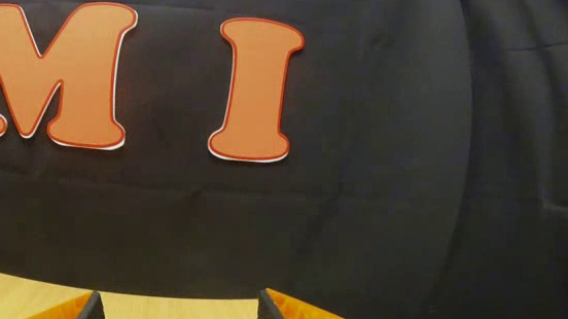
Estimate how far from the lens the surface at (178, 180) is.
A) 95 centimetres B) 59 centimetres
B
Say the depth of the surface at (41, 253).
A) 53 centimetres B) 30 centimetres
A
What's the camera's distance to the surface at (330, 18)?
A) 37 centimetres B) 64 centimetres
B
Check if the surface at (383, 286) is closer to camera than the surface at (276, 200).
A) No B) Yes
A
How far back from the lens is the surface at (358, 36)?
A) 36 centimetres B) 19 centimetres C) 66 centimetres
C
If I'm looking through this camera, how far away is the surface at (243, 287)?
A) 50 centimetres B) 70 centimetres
B
